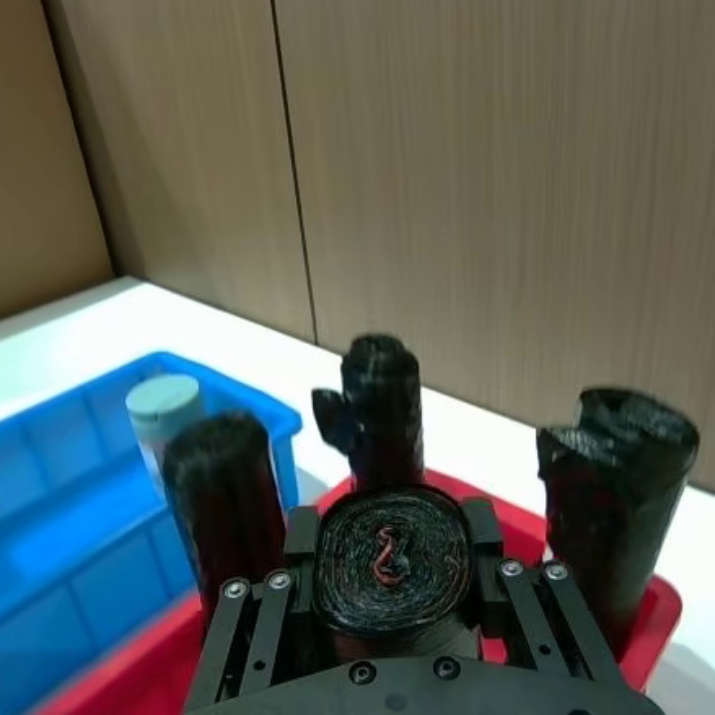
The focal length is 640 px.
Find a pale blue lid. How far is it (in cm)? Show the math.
Location: (162, 406)
Opposite edges: (131, 418), (199, 397)
Size in the image = sqrt((199 - 131)**2 + (418 - 397)**2) = 71 px
Actual size ~ 4.6 cm
Depth = focal length * actual size / size in the image = 640 * 4.6 / 71 = 41.5 cm
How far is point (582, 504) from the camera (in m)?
0.244
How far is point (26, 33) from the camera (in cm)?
76.1
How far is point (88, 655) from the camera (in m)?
0.343
